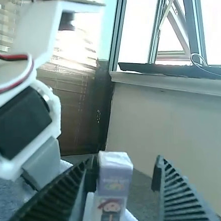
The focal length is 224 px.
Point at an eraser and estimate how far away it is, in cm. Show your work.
Position in the image: (114, 191)
Edge pixels: (94, 194), (127, 198)
Apparent span = √((127 - 94)² + (198 - 194)²) = 33 px
Physical span ≈ 1.8 cm
Distance from the camera = focal length × physical span / apparent span = 224 × 1.8 / 33 = 12.2 cm
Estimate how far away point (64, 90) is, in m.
0.679
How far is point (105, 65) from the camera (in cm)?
74.5
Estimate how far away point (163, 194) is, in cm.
9.4
